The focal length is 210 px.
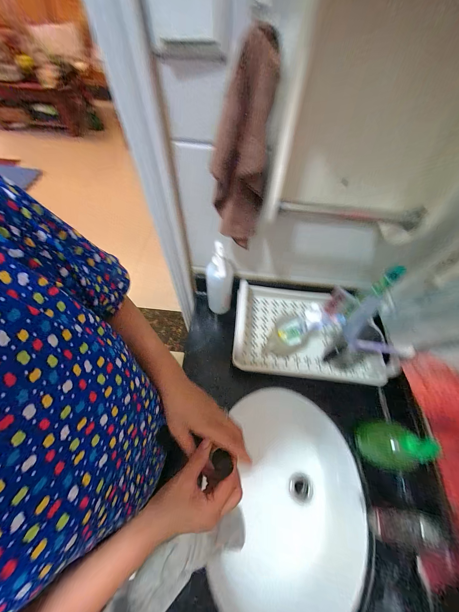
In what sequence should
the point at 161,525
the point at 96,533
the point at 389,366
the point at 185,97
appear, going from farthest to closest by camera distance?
the point at 389,366 > the point at 185,97 > the point at 161,525 > the point at 96,533

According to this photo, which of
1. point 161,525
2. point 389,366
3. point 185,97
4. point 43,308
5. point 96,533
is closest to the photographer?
point 43,308

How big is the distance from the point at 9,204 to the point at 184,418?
0.310 metres

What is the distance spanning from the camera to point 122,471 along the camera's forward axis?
248mm

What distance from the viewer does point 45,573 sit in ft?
0.564

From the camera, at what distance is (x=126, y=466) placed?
25.8 cm

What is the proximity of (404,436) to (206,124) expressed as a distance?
0.622 meters

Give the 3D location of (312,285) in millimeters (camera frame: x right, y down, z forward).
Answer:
(227, -55, 586)

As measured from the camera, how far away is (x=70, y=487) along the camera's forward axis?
191 millimetres

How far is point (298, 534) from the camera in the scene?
49.2cm

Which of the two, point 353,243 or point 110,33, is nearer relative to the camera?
point 110,33

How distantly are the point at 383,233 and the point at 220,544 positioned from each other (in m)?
0.619

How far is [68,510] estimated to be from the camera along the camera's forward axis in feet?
0.611

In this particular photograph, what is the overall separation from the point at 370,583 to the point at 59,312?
0.691 m

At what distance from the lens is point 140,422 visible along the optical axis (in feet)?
0.905

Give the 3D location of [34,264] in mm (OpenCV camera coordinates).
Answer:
(-181, -38, 197)

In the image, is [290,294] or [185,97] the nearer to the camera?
[185,97]

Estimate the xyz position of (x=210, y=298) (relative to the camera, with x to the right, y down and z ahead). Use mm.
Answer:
(-53, -20, 591)

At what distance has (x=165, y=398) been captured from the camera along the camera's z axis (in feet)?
1.028

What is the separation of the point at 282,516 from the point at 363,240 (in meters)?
0.674

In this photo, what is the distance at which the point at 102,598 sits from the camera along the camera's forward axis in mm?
230

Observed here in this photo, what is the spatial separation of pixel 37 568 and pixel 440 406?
538 mm

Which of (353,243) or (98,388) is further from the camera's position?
(353,243)
